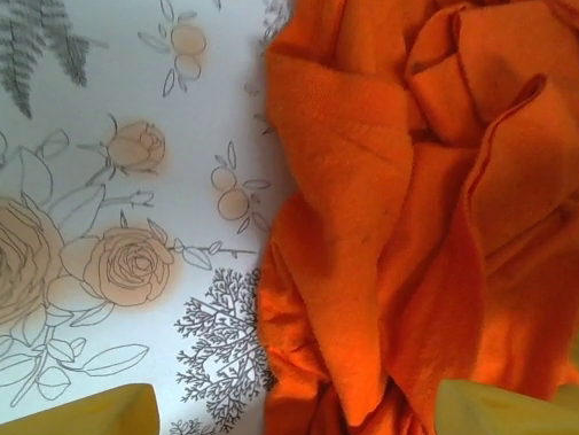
* **depth of pixel x=367, y=124:** 15.4 centimeters
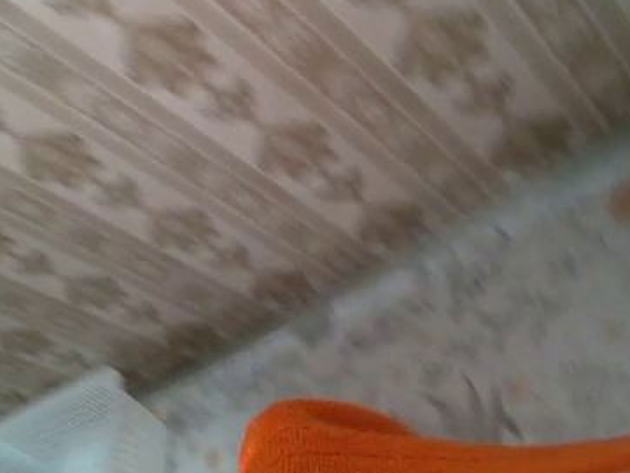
* **depth of pixel x=256, y=291:** 72.0 centimeters
